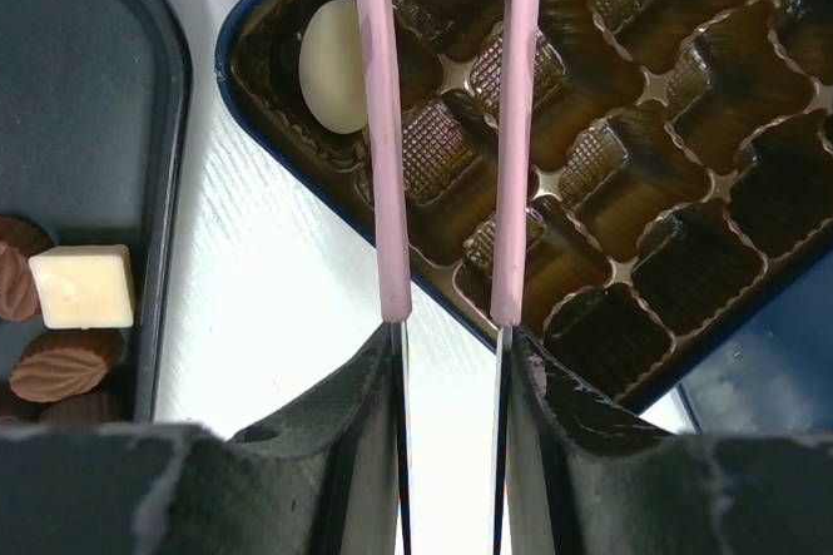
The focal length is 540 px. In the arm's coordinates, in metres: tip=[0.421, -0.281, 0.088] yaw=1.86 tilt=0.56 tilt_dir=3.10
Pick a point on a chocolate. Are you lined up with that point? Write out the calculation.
Chocolate: at (8, 241)
Spot straight below the gripper: (442, 295)
Gap right in the image: about -0.137 m
Gap up in the image: about 0.015 m
Image right, in the arm's axes = (cos(yaw), sin(yaw)) = (cos(1.86), sin(1.86)) = (-0.285, 0.958)
Image up, in the arm's axes = (-sin(yaw), cos(yaw)) = (-0.958, -0.285)
Move = gap right * image right + gap up * image up = -0.137 * (-0.285, 0.958) + 0.015 * (-0.958, -0.285) = (0.025, -0.136) m
Target = tip + move = (0.421, -0.281) + (0.025, -0.136) = (0.446, -0.417) m
Distance to move = sqrt(0.025^2 + (-0.136)^2) = 0.138 m
Lined up (within 0.02 m)? 0.138 >= 0.02, so no
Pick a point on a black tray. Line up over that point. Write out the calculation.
Black tray: at (55, 59)
Spot straight below the gripper: (442, 295)
Gap right in the image: about -0.113 m
Gap up in the image: about 0.070 m
Image right, in the arm's axes = (cos(yaw), sin(yaw)) = (cos(1.86), sin(1.86)) = (-0.285, 0.958)
Image up, in the arm's axes = (-sin(yaw), cos(yaw)) = (-0.958, -0.285)
Move = gap right * image right + gap up * image up = -0.113 * (-0.285, 0.958) + 0.070 * (-0.958, -0.285) = (-0.035, -0.128) m
Target = tip + move = (0.421, -0.281) + (-0.035, -0.128) = (0.386, -0.409) m
Distance to move = sqrt((-0.035)^2 + (-0.128)^2) = 0.133 m
Lined up before the move (within 0.02 m)? 0.133 >= 0.02, so no
